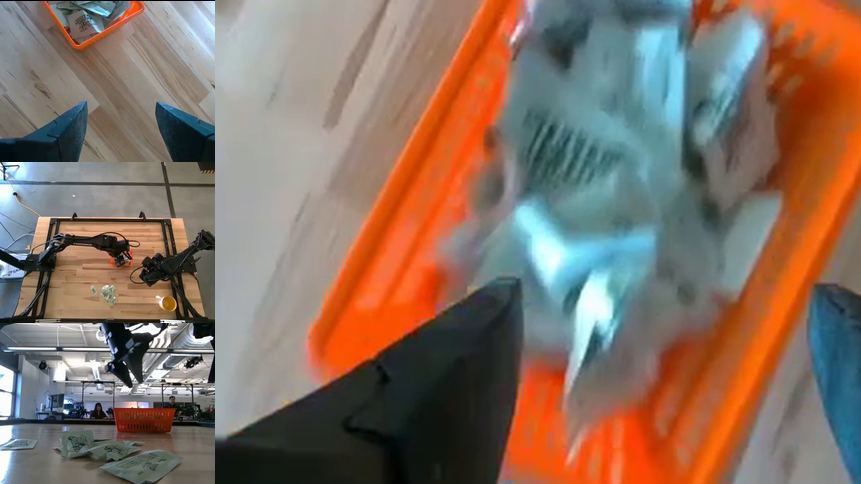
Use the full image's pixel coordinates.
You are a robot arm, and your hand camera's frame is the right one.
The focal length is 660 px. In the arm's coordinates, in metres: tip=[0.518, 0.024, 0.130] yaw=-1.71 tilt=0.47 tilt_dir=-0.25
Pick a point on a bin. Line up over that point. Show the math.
Bin: at (825, 89)
Spot straight below the gripper: (641, 304)
Gap right in the picture ≈ 0.061 m
Gap up in the picture ≈ 0.068 m
Picture right, in the arm's axes = (cos(yaw), sin(yaw)) = (cos(-1.71), sin(-1.71)) = (-0.139, -0.990)
Picture up, in the arm's axes = (-sin(yaw), cos(yaw)) = (0.990, -0.139)
Move = gap right × picture right + gap up × picture up = 0.061 × (-0.139, -0.990) + 0.068 × (0.990, -0.139) = (0.059, -0.070) m
Goal = tip + move = (0.518, 0.024) + (0.059, -0.070) = (0.577, -0.046) m
Length of the move = √(0.059² + (-0.070)²) = 0.092 m
Lined up already (within 0.02 m)? 0.092 ≥ 0.02, so no
